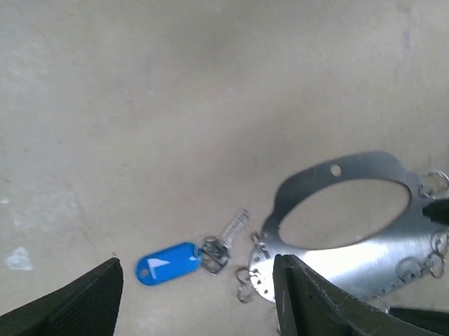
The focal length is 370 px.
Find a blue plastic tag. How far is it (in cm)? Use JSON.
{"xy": [175, 261], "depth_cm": 26.7}
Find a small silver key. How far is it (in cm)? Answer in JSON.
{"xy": [216, 247], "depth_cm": 27.6}
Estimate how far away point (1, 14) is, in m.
0.241
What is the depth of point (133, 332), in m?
0.273
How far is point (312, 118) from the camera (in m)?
0.284
